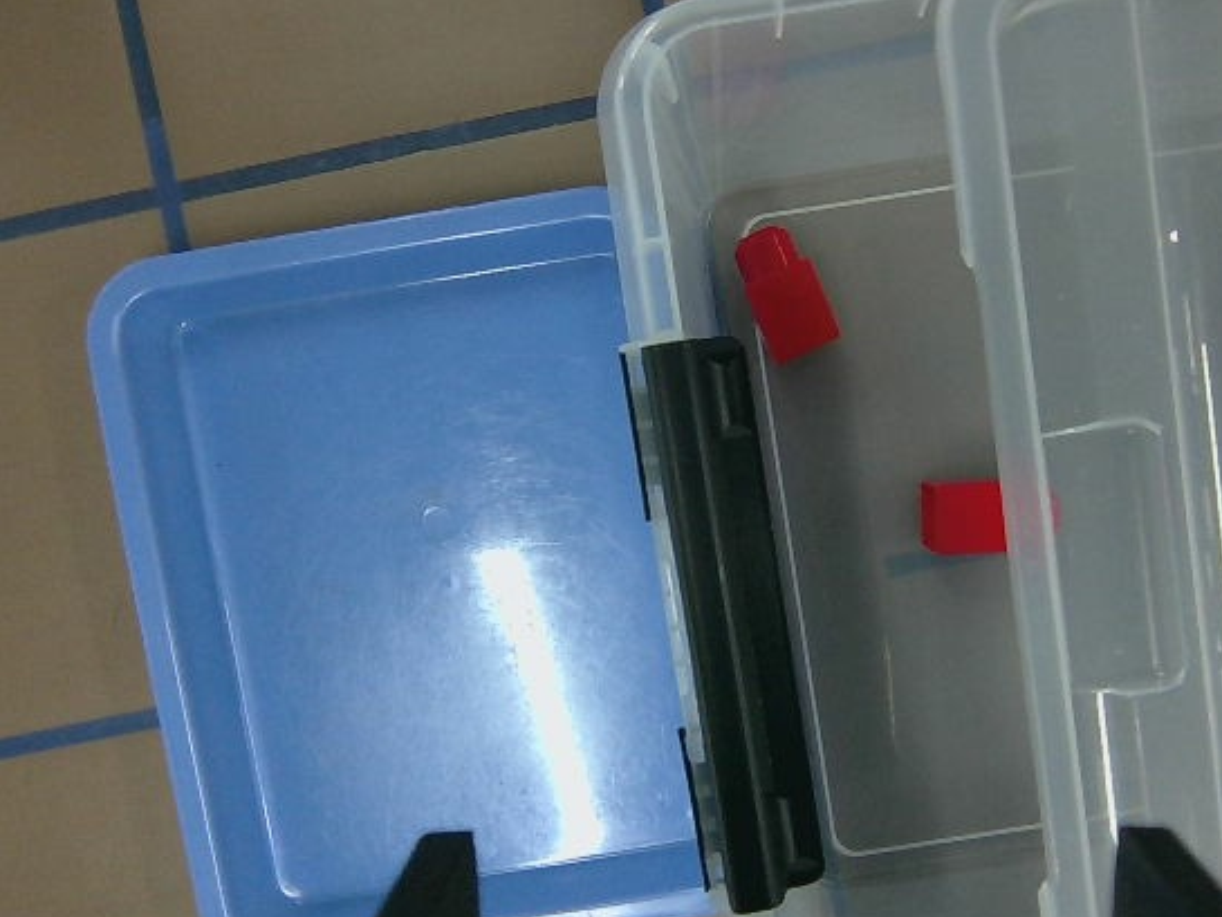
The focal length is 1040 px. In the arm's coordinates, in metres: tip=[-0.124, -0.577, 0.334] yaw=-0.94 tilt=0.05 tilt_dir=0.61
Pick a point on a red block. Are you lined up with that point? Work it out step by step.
Red block: at (788, 294)
Spot straight below the gripper: (760, 621)
Gap right in the picture ≈ 0.017 m
Gap up in the picture ≈ 0.115 m
Picture right, in the arm's axes = (cos(yaw), sin(yaw)) = (cos(-0.94), sin(-0.94)) = (0.590, -0.808)
Picture up, in the arm's axes = (-sin(yaw), cos(yaw)) = (0.808, 0.590)
Move = gap right × picture right + gap up × picture up = 0.017 × (0.590, -0.808) + 0.115 × (0.808, 0.590) = (0.103, 0.054) m
Goal = tip + move = (-0.124, -0.577) + (0.103, 0.054) = (-0.021, -0.523) m
Distance to move = √(0.103² + 0.054²) = 0.116 m
Lined up (within 0.02 m)? 0.116 ≥ 0.02, so no
